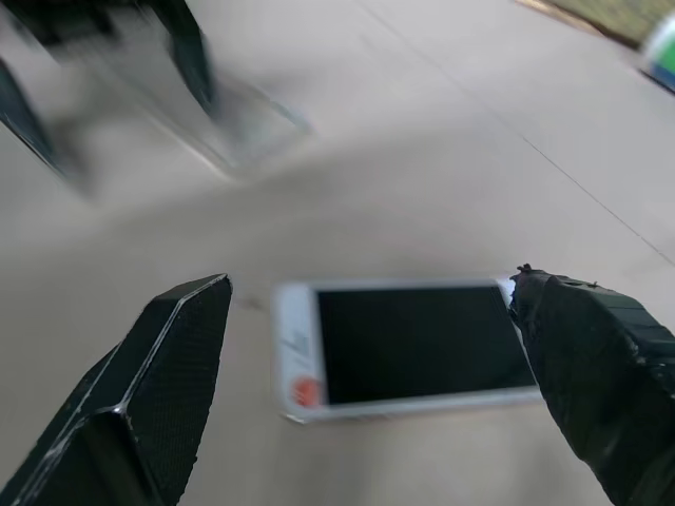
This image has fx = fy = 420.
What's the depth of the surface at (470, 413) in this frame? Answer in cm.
15.6 cm
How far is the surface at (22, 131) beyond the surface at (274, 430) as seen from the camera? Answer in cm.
3.6 cm
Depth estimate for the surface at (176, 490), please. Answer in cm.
6.9 cm
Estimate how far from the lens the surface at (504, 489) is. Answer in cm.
13.7 cm
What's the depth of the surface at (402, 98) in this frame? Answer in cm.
27.2 cm
